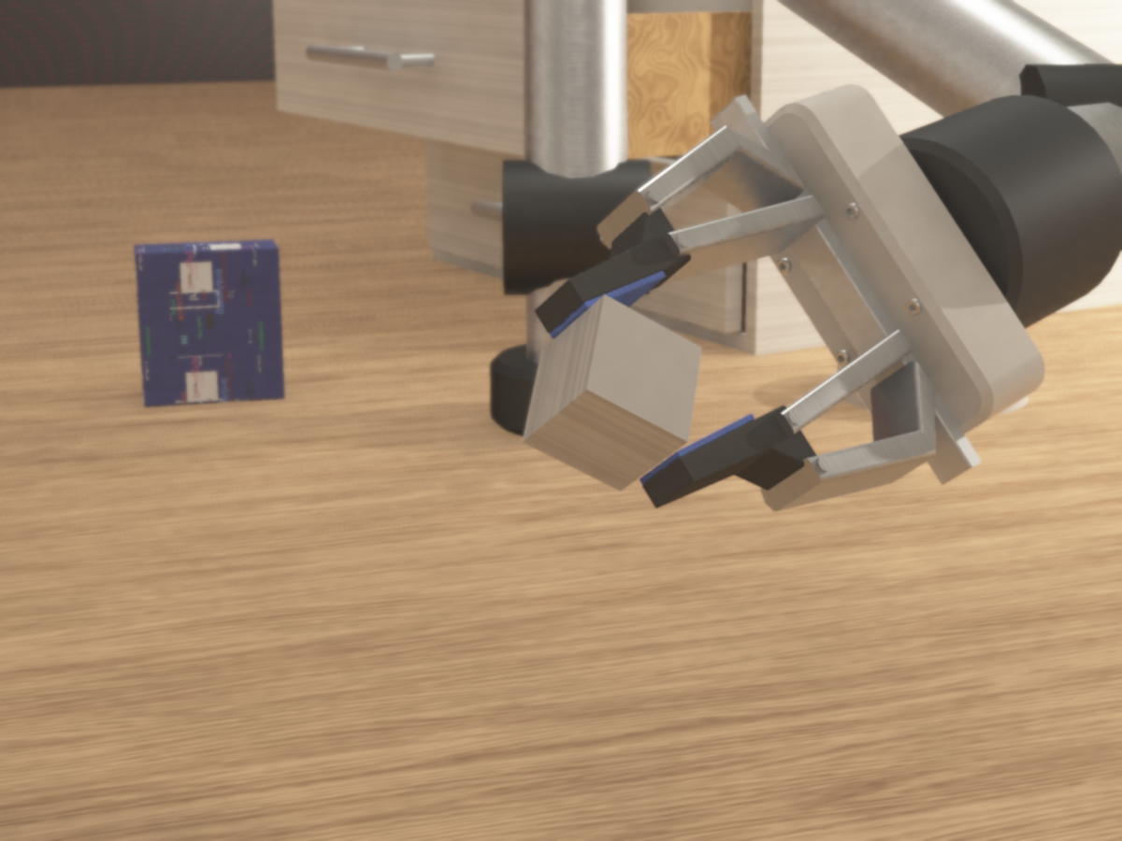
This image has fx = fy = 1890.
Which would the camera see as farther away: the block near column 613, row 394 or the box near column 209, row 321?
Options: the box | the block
the box
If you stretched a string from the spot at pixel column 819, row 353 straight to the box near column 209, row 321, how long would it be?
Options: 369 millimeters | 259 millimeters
369 millimeters
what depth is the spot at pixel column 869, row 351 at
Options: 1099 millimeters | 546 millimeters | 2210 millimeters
546 millimeters
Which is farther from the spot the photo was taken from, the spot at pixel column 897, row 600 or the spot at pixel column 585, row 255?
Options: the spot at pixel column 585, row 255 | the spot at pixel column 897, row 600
the spot at pixel column 585, row 255
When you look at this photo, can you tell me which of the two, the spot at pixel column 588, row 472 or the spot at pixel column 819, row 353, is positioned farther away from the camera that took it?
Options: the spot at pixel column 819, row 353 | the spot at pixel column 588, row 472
the spot at pixel column 819, row 353
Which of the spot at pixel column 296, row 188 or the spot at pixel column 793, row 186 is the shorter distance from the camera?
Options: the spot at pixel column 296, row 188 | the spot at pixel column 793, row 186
the spot at pixel column 793, row 186
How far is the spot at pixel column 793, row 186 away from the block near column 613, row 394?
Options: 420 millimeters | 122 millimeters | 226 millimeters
122 millimeters
